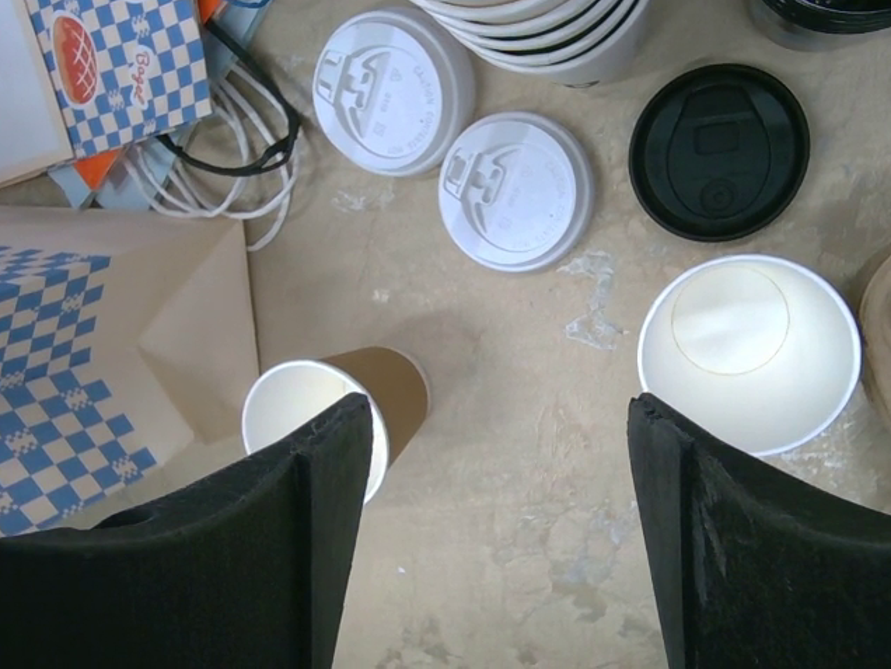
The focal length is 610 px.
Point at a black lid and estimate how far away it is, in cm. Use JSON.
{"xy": [719, 142], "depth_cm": 30.1}
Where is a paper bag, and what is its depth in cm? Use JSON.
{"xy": [80, 366], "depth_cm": 34.5}
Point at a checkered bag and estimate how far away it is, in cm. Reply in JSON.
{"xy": [121, 41], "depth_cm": 37.3}
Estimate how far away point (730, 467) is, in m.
0.095
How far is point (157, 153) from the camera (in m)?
0.411
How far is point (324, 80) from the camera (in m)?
0.339
